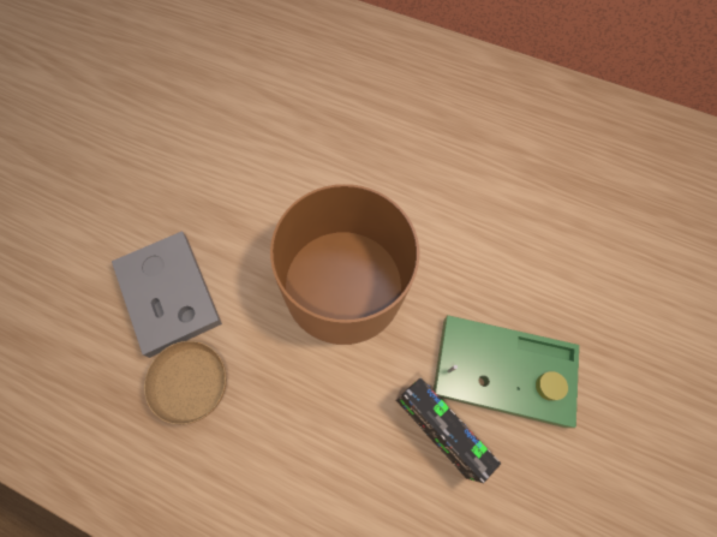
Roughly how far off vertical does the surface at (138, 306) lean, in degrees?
90
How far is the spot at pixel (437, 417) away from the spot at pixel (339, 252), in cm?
31.5
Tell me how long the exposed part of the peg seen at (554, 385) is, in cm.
1.8
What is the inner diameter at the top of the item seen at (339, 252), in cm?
19.8
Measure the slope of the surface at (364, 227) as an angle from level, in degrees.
89
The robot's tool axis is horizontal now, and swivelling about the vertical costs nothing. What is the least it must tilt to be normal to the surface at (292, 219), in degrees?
1
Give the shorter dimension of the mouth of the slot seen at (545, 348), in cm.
2.0
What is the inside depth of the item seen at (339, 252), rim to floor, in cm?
15.7
